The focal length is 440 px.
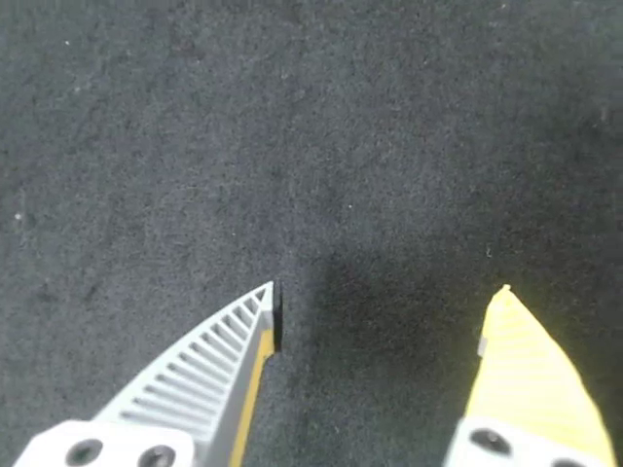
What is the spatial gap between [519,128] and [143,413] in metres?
0.135

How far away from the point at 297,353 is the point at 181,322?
0.133 ft

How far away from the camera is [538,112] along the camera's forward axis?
0.472 ft

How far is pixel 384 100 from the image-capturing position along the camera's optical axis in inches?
5.80

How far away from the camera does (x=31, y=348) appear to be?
15.4 centimetres

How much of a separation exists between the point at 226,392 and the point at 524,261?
10.5cm

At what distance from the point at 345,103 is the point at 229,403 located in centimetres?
10.2

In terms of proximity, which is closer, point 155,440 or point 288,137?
point 155,440

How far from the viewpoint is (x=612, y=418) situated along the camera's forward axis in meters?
0.139

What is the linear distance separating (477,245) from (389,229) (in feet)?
0.093

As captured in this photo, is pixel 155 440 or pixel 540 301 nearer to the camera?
pixel 155 440

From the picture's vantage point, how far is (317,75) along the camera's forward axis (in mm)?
149

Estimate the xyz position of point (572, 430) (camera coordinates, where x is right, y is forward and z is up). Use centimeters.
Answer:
(4.5, 7.3, -3.3)

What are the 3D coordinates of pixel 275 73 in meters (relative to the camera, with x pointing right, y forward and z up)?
(-0.008, 0.150, 0.052)

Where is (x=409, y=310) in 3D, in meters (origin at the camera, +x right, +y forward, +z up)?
(0.035, 0.145, -0.027)

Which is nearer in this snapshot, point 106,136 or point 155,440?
point 155,440

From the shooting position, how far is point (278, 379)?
0.147 m

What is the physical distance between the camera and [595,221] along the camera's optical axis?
0.465 ft

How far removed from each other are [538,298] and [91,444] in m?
0.131

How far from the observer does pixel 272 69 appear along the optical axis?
150 millimetres

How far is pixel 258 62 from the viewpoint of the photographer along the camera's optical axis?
0.494ft
